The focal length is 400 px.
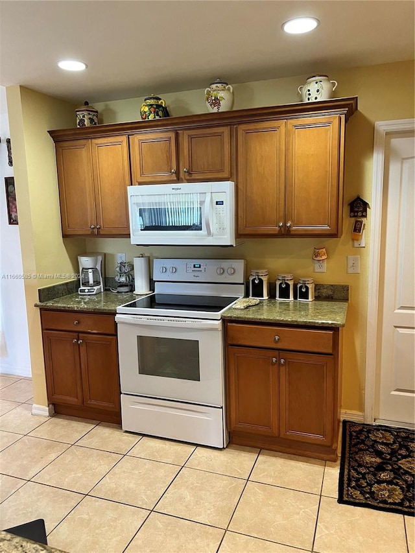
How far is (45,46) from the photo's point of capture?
7.25ft

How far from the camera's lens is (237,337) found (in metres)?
2.57

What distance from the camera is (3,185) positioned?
12.1ft

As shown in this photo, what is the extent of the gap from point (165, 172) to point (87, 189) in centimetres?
68

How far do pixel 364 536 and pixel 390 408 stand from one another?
47.0 inches

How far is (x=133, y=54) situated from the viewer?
236 centimetres

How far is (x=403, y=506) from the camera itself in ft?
6.91

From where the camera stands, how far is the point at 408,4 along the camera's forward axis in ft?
6.04

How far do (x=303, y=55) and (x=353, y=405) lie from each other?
240 centimetres

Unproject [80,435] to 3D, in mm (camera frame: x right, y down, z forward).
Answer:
(-917, 1149, 2912)

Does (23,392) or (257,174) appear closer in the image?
(257,174)

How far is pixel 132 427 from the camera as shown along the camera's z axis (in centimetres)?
289

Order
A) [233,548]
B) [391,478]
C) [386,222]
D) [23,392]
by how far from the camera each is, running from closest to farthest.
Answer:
1. [233,548]
2. [391,478]
3. [386,222]
4. [23,392]

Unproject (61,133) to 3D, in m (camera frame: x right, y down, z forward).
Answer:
(-1.12, -1.09, 3.09)

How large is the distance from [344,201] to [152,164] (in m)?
1.39

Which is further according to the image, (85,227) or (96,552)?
(85,227)

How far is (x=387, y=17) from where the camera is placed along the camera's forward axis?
6.42 ft

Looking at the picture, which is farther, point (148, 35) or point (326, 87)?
point (326, 87)

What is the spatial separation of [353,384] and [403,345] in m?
0.45

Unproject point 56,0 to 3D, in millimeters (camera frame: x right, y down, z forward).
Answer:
(-652, -1194, 1741)

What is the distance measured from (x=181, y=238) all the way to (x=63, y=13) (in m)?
1.44

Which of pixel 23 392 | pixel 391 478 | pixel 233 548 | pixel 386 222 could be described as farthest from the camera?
pixel 23 392

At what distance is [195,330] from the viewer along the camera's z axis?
2.60 m
